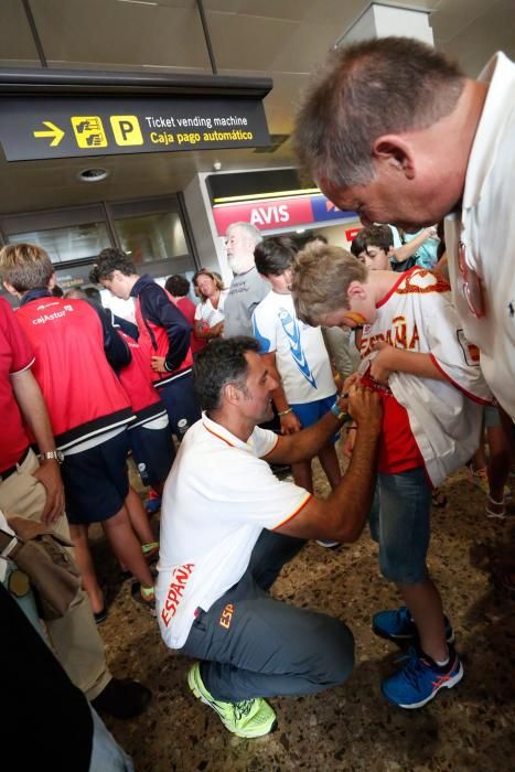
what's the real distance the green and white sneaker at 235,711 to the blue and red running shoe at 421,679 roughly 51.0 centimetres
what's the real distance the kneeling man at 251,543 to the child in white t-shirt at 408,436 roughly 51.0 centimetres
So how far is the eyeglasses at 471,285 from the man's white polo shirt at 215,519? roughly 80.2 centimetres
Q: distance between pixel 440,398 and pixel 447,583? roughly 80.6 centimetres
